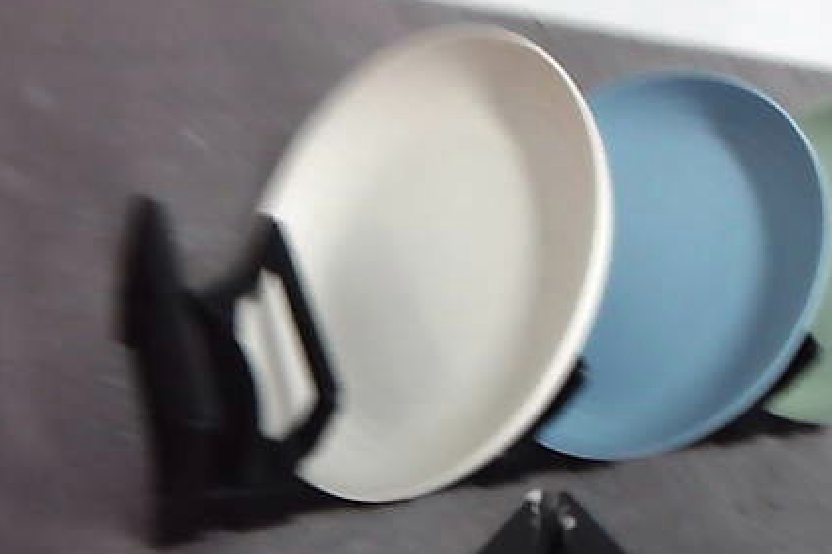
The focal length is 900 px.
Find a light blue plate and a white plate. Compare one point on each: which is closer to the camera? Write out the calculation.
Light blue plate: pixel (722, 202), depth ≈ 45.2 cm
White plate: pixel (437, 200), depth ≈ 40.9 cm
Compare the depths: 40.9 < 45.2
Answer: white plate
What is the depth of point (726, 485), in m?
0.516
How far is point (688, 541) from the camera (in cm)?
47.4
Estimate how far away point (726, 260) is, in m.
0.440
